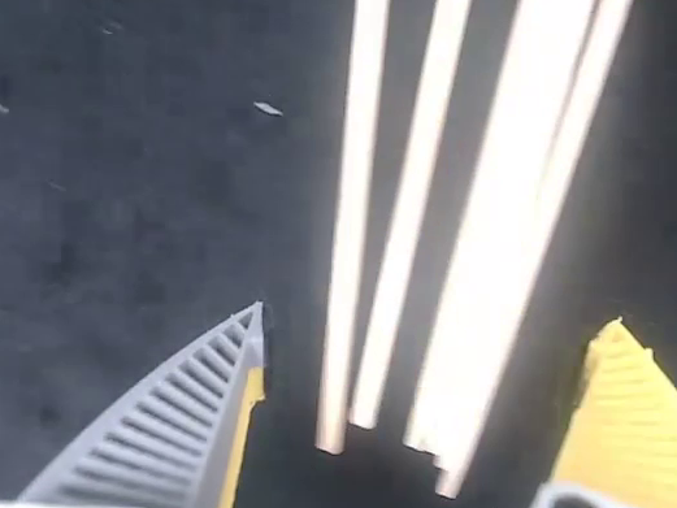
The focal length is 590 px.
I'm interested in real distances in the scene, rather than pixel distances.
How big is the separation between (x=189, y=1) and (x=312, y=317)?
0.097 metres

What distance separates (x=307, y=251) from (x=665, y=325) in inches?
4.80

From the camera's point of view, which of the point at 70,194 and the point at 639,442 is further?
the point at 70,194

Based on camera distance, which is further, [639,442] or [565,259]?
[565,259]

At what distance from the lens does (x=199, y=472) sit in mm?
84

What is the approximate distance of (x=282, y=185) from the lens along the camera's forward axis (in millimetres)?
170

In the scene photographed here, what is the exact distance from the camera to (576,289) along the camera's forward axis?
19.0cm

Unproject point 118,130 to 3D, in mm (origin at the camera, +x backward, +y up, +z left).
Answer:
(-160, 34, 60)

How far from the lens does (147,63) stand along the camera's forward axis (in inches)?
6.07

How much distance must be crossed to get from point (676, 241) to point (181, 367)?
15.9cm

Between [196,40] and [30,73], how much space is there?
0.044 metres

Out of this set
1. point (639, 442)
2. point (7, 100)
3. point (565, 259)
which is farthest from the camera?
point (565, 259)

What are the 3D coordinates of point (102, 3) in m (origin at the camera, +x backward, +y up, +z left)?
(-0.148, 0.063, 0.060)

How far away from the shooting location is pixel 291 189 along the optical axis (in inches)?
6.71

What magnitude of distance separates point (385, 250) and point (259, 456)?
8.4 centimetres

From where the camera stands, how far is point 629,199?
0.594 feet

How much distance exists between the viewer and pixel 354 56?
15.9 centimetres

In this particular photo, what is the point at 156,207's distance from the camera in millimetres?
169

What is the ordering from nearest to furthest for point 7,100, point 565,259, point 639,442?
1. point 639,442
2. point 7,100
3. point 565,259

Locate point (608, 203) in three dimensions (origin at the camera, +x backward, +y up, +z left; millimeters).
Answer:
(-181, 16, -82)

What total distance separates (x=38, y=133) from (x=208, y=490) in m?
0.115

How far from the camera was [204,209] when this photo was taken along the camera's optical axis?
0.171 m
